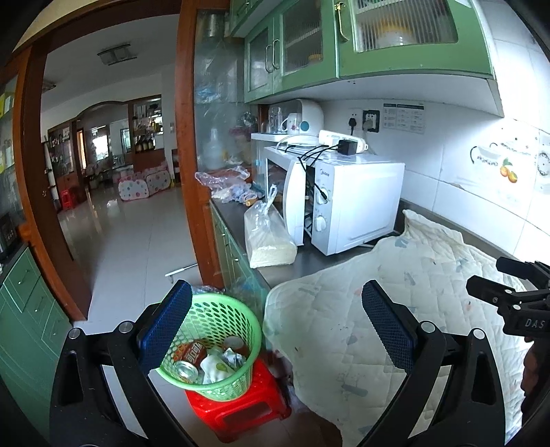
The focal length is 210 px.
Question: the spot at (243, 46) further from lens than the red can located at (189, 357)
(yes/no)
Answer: yes

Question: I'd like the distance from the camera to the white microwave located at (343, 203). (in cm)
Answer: 48.8 centimetres

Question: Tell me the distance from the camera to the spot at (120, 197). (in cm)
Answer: 355.3 centimetres

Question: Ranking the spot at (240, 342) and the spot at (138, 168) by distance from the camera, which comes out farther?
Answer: the spot at (138, 168)

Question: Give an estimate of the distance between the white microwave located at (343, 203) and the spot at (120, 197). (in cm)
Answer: 464.9 centimetres

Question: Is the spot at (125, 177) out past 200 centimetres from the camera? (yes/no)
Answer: yes

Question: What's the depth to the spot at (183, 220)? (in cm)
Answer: 250.4 centimetres

